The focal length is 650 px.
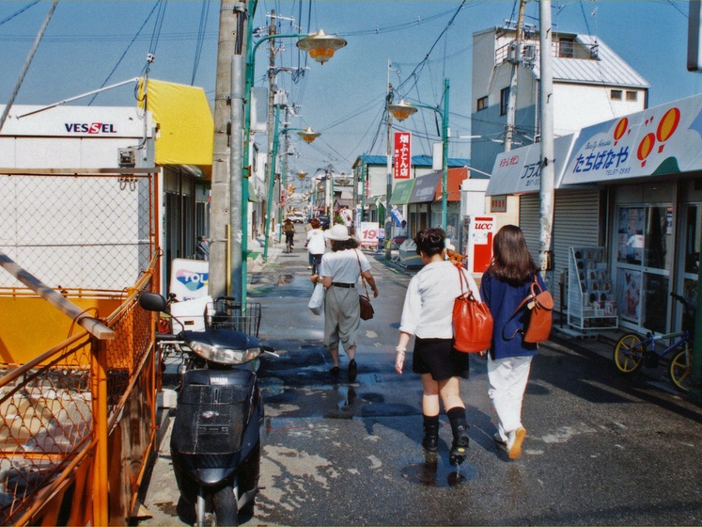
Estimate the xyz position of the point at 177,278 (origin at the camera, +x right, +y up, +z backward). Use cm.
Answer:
(-243, -20, -905)

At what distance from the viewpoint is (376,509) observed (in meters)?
4.29

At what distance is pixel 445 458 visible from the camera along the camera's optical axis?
5200 mm

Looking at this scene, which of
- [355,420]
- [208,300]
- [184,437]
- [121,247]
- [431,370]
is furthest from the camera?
[121,247]

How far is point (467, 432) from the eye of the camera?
228 inches

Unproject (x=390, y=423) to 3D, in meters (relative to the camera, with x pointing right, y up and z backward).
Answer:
(0.37, -1.50, -6.06)

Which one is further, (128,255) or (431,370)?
(128,255)

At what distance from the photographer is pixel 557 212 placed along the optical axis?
44.7ft

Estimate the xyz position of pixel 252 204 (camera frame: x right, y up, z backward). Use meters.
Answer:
(-6.45, 3.84, -42.37)

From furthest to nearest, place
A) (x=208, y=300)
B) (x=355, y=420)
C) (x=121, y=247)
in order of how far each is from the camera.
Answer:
(x=121, y=247) → (x=208, y=300) → (x=355, y=420)

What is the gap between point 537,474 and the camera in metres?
4.89

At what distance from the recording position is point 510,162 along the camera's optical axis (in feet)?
48.4

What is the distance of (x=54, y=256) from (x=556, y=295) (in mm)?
9546

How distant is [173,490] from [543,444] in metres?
3.06

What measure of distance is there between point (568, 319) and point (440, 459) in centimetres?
702

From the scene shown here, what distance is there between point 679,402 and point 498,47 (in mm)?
33077

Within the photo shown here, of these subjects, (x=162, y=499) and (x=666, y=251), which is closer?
(x=162, y=499)

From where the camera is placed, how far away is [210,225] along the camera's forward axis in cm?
787

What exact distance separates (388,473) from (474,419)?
5.32ft

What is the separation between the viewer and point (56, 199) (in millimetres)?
9200

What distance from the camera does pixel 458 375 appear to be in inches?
203

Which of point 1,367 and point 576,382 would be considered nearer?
point 1,367

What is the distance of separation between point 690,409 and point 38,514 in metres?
6.25
